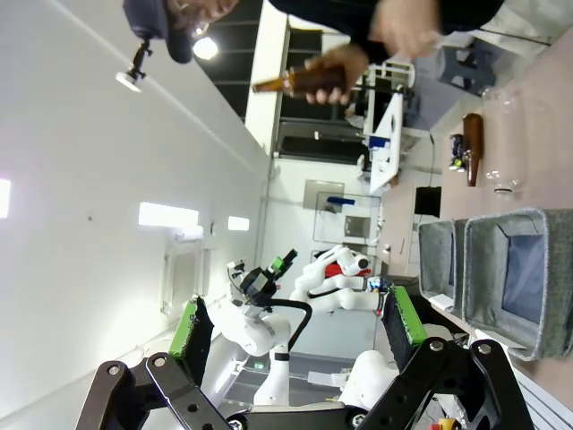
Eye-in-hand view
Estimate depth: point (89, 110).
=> ~1.61 metres.
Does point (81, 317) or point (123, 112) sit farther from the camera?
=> Point (123, 112).
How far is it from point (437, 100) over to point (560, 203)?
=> ~3.45 metres.
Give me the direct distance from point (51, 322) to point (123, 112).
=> ~1.42 metres.
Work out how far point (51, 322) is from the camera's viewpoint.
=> ~1.41 metres.
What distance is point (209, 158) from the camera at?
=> ~3.49 metres.
